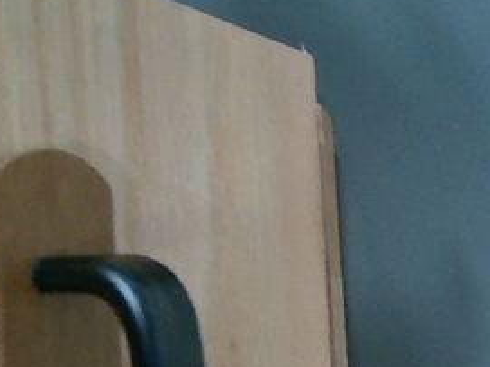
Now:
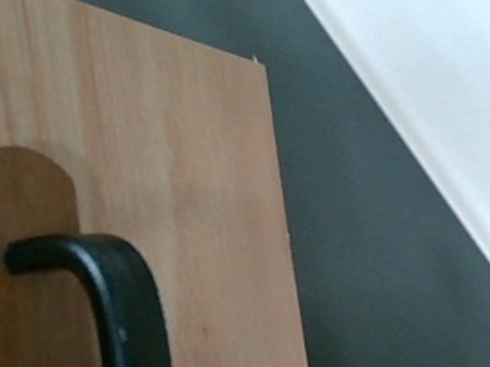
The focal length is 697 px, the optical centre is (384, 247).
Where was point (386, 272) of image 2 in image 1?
out of view
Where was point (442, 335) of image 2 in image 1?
out of view
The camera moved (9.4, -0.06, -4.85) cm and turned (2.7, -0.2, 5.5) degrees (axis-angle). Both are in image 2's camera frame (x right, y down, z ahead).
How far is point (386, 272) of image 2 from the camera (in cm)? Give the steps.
Match in image 1: out of view, so can't triangulate
Depth ≈ 40.5 cm
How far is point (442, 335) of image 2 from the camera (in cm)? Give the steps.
Match in image 1: out of view, so can't triangulate
Depth ≈ 39.1 cm
